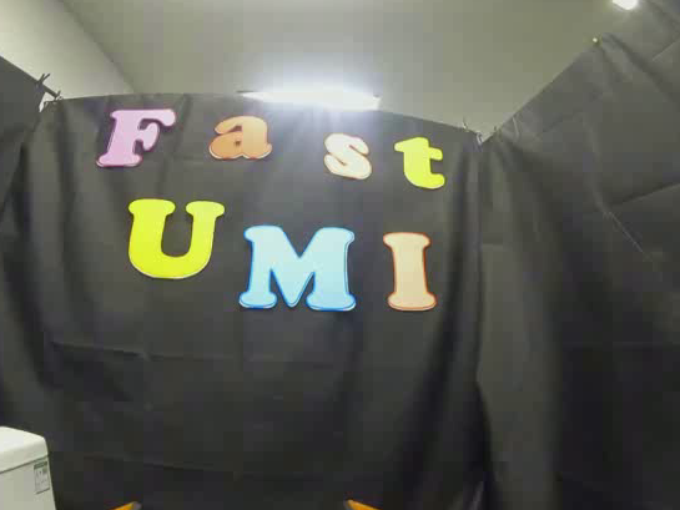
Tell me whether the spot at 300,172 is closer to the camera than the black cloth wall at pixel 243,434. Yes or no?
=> No.
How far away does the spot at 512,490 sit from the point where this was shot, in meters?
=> 0.864 m.
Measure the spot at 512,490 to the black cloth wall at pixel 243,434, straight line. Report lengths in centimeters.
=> 83.6 cm.
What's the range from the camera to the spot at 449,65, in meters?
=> 2.337 m.
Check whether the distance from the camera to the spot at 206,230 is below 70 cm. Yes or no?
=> No.
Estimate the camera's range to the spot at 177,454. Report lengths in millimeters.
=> 985 mm.
